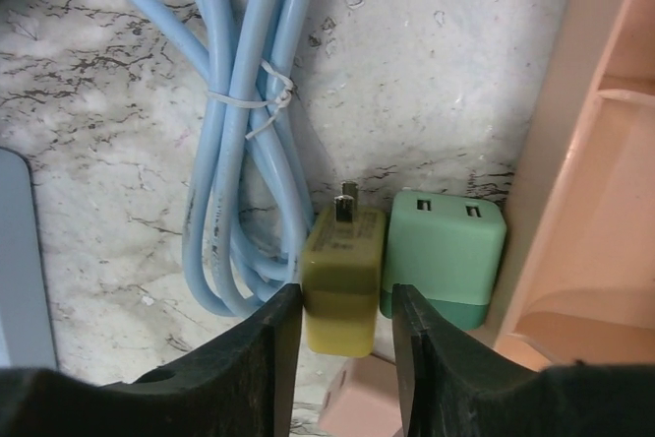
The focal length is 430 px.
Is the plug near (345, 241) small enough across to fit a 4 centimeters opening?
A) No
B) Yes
B)
